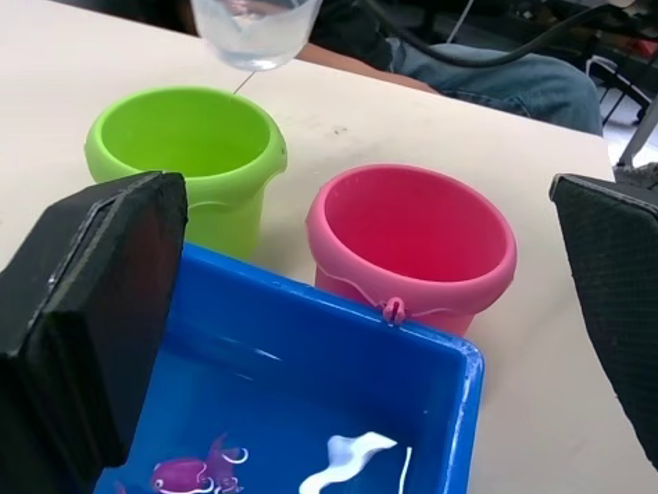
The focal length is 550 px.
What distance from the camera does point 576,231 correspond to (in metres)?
0.09

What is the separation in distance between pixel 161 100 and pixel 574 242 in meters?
0.33

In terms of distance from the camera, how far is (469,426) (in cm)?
23.2

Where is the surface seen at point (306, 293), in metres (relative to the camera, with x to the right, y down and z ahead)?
(-0.011, 0.022, 0.271)

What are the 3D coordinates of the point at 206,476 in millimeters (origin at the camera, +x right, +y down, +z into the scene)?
(-57, 107, 261)

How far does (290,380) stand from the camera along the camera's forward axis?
0.30m

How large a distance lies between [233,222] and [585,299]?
0.26m

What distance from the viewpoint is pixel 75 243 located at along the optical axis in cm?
6.6

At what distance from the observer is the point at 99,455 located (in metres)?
0.07

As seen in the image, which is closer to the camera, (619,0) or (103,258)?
(103,258)

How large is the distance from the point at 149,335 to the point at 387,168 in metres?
0.27

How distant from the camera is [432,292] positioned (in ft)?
0.88

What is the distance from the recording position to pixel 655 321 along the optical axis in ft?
0.23

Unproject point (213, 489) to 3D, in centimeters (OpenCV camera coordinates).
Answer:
(-5.3, 11.1, 25.6)

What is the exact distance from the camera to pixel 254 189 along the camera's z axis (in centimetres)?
32.3

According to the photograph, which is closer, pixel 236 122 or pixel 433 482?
pixel 433 482

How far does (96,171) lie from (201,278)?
0.318ft

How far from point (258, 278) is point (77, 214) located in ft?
0.68

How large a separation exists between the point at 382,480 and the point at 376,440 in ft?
0.07

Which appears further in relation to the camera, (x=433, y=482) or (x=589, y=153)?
(x=589, y=153)

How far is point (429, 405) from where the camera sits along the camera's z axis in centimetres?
27.2

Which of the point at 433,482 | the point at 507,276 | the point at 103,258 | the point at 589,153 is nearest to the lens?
the point at 103,258

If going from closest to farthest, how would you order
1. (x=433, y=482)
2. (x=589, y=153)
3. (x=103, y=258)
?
(x=103, y=258), (x=433, y=482), (x=589, y=153)
